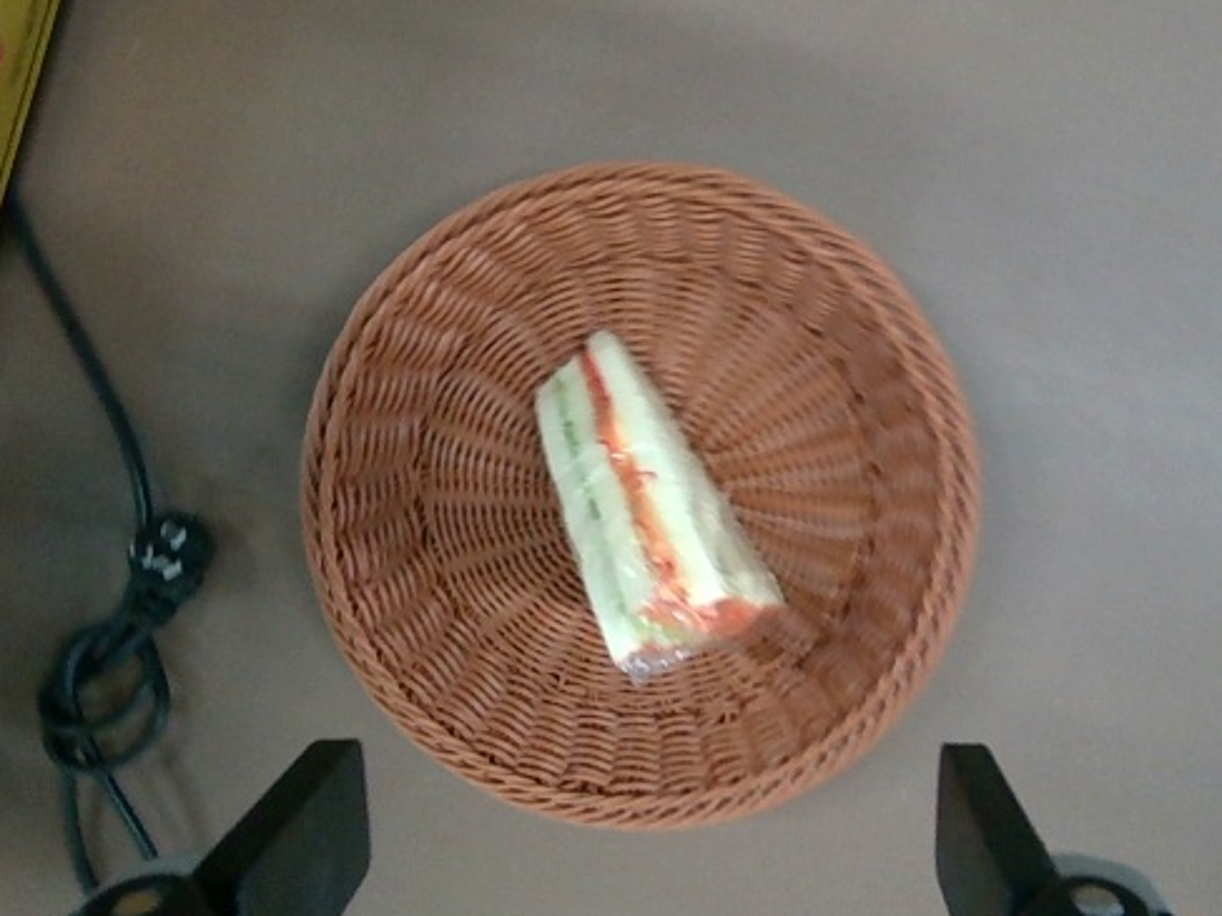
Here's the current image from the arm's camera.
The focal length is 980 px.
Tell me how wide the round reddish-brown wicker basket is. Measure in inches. 11.5
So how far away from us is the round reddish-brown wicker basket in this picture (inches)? 18.3
